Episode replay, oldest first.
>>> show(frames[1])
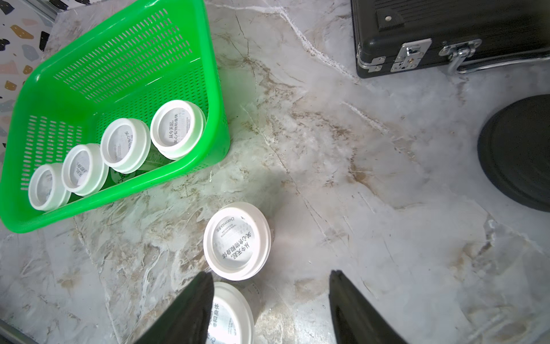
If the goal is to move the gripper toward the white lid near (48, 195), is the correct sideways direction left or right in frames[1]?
left

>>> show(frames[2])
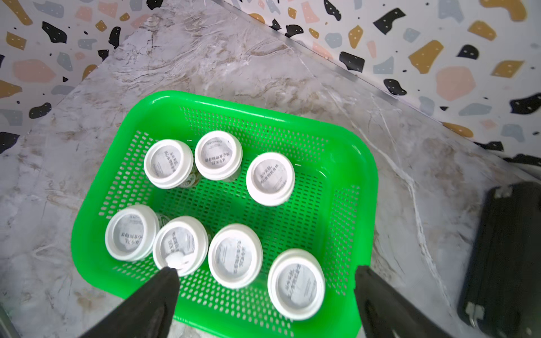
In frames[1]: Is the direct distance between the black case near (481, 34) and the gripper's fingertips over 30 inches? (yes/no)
No

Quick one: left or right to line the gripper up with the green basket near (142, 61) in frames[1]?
left

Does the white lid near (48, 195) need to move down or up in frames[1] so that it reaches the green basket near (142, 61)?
up

